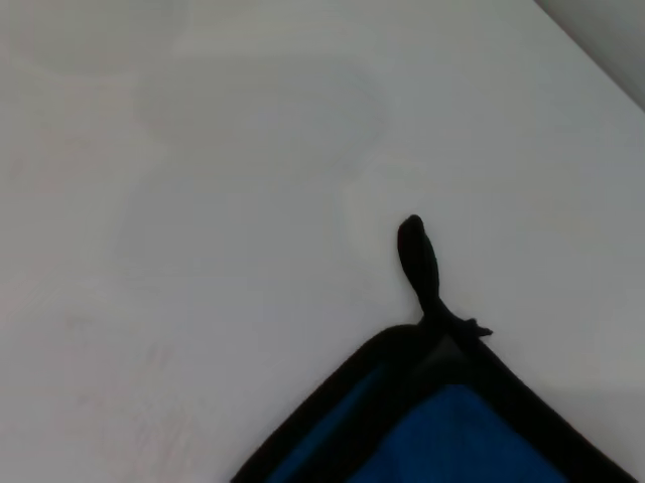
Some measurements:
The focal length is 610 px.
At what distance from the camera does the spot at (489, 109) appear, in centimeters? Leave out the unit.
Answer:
29.8
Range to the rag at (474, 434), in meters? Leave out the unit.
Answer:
0.215
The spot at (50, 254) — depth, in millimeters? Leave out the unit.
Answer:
228
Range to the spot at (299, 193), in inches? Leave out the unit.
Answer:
10.2
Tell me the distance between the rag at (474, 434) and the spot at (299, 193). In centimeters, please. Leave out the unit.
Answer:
11.7
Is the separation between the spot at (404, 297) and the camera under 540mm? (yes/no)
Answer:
Yes.
